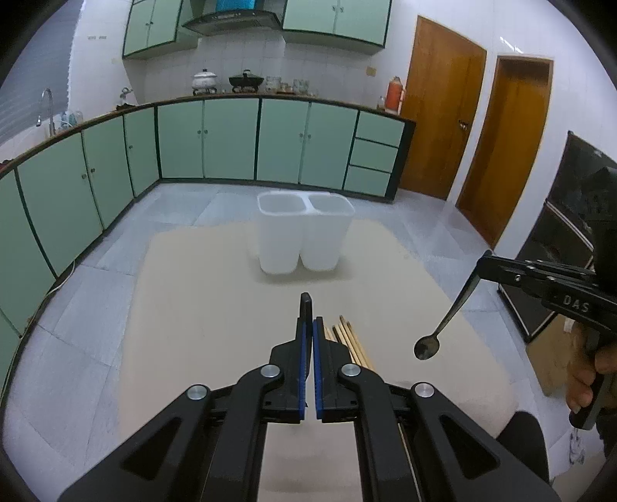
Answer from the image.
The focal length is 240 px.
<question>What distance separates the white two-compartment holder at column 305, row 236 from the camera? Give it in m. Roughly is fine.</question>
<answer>Approx. 0.37m</answer>
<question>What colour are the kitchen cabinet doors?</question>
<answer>The cabinet doors are pale green.</answer>
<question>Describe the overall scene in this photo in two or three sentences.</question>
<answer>The photo shows a kitchen seen through a wide-angle camera, with cabinets and a countertop running along the walls and wooden doors at the back right. In the foreground, a black gripper is positioned over a table with some thin sticks and a white container on it. On the right, a hand holds another black device with a spoon-like utensil at its end.</answer>
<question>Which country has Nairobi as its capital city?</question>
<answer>Kenya</answer>
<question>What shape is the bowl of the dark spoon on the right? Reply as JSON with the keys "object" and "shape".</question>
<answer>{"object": "spoon bowl", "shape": "oval"}</answer>
